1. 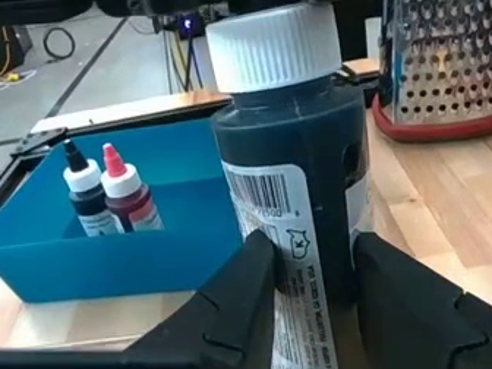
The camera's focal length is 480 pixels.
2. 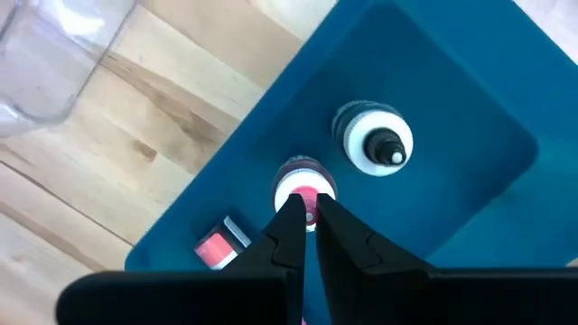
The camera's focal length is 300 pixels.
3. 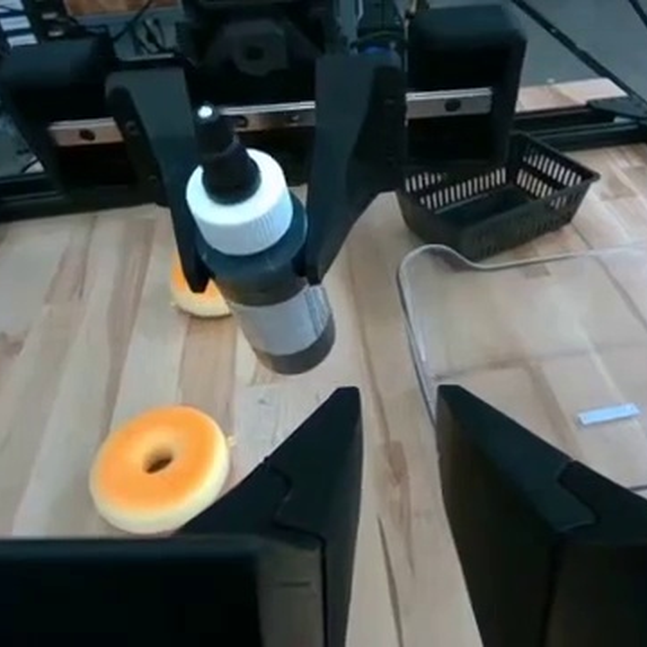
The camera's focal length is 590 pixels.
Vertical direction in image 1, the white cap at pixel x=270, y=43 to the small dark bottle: down.
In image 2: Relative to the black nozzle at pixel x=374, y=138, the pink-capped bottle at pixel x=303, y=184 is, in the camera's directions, 28 mm left, 18 mm down and 2 mm forward.
